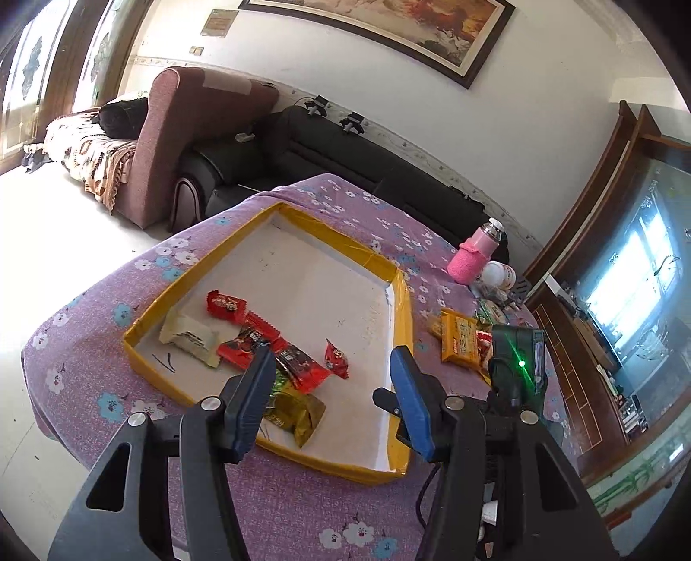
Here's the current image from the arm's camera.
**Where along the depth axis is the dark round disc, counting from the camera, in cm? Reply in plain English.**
I can't see the dark round disc here.

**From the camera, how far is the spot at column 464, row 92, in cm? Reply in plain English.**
Relative to the camera, the spot at column 464, row 92 sits at a depth of 129.6 centimeters.

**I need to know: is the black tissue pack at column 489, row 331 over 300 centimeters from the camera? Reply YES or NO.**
This image doesn't seem to have a black tissue pack in it.

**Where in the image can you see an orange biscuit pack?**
column 458, row 345

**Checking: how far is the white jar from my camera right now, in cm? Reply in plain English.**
The white jar lies at roughly 69.9 centimeters from the camera.

